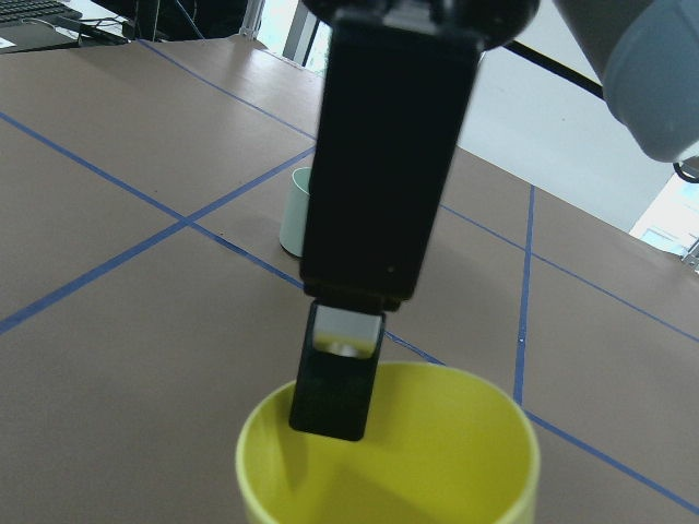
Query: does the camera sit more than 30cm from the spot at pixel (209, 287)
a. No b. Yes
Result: b
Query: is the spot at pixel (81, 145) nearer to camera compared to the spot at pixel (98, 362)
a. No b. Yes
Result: a
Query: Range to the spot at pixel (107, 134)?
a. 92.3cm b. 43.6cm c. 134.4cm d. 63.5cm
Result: d
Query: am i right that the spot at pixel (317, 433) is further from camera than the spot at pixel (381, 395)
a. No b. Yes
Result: a
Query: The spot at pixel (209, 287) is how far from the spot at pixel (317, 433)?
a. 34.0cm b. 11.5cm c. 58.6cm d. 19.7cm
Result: a
